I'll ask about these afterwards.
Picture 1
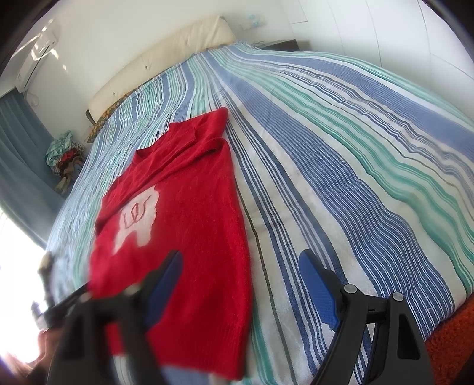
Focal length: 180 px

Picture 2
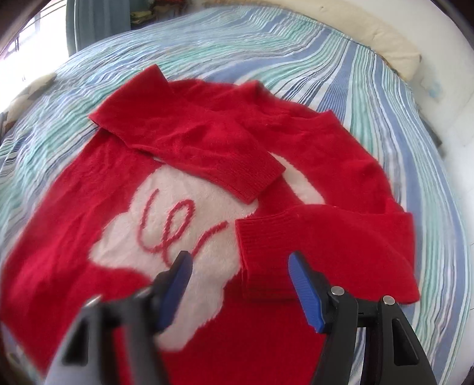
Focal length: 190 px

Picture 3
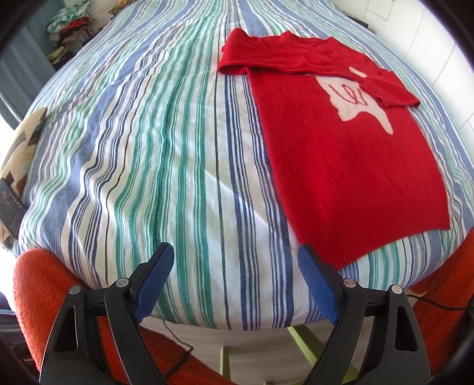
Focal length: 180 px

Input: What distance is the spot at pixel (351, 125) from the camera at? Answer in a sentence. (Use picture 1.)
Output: Looking through the camera, the spot at pixel (351, 125) is about 18.7 cm away.
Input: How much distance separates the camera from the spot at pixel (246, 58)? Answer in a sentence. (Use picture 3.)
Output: The spot at pixel (246, 58) is at a depth of 23.7 cm.
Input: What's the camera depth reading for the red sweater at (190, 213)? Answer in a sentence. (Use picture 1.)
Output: The red sweater at (190, 213) is at a depth of 22.0 cm.
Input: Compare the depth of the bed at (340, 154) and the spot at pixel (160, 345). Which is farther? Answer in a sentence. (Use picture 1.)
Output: Of the bed at (340, 154) and the spot at pixel (160, 345), the one farther from the camera is the bed at (340, 154).
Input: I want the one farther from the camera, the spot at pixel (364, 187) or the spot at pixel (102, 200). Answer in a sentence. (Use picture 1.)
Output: For the spot at pixel (364, 187) versus the spot at pixel (102, 200), the deeper object is the spot at pixel (102, 200).
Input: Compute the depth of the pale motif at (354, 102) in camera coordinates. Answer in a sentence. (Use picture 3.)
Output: The pale motif at (354, 102) lies at roughly 20.8 cm from the camera.
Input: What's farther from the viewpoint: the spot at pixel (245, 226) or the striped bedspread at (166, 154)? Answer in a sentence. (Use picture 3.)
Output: Of the spot at pixel (245, 226) and the striped bedspread at (166, 154), the more distant from the viewpoint is the striped bedspread at (166, 154).
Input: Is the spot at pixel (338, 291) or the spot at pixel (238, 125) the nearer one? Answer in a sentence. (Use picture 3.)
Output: Comparing the spot at pixel (338, 291) with the spot at pixel (238, 125), the nearer to the camera is the spot at pixel (338, 291).
